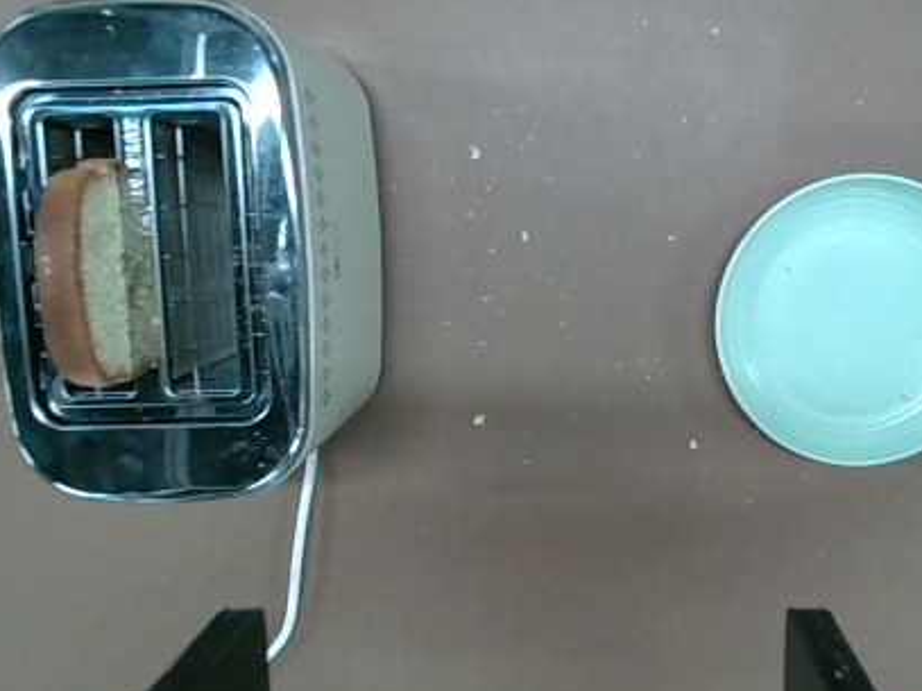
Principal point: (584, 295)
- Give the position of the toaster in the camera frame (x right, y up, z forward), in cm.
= (-16.4, 7.9, 41.6)
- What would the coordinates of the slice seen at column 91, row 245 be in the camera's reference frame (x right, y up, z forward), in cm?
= (-21.9, 2.2, 38.8)
